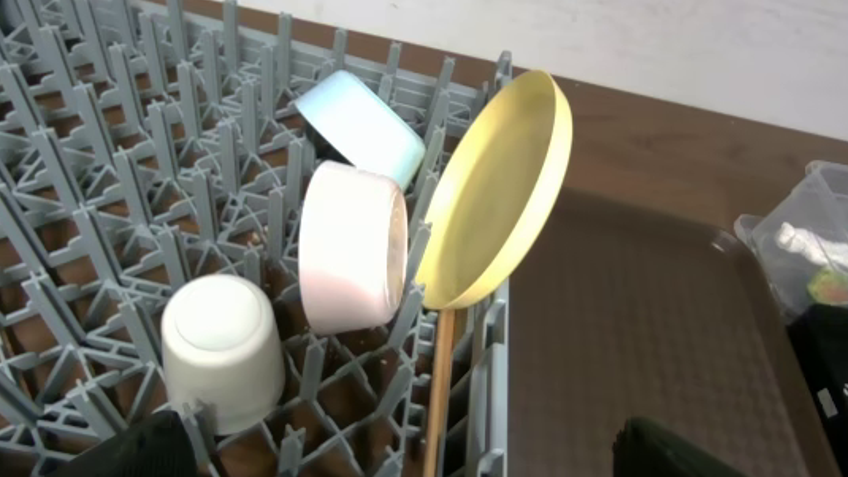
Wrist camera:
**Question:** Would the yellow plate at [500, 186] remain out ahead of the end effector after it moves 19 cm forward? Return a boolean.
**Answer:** True

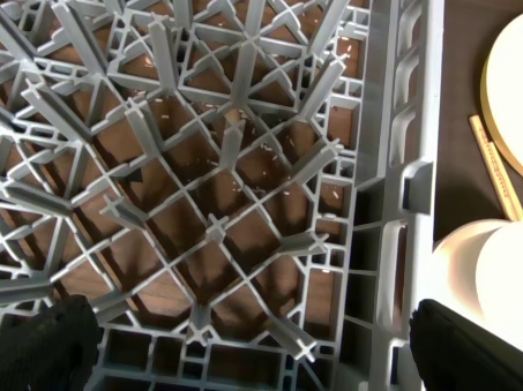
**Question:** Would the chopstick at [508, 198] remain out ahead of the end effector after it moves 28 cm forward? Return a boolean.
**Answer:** False

